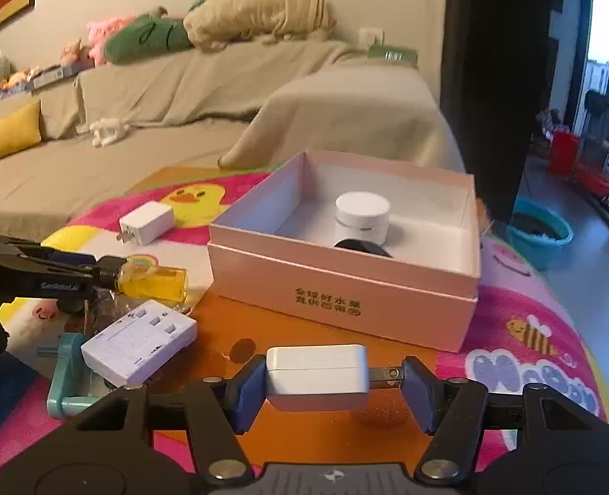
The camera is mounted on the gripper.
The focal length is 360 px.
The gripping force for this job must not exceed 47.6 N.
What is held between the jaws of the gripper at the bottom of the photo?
A white plug-in charger
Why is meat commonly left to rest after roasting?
Resting allows the juices to redistribute, so that less liquid is lost when the meat is carved.
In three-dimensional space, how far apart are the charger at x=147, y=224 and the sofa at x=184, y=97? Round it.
37 in
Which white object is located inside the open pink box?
A round, lidded jar
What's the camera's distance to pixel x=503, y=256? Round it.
14 in
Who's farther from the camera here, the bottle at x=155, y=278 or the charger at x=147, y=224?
the charger
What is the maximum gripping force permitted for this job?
The maximum permitted gripping force is 47.6 N.
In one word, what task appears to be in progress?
Tidying
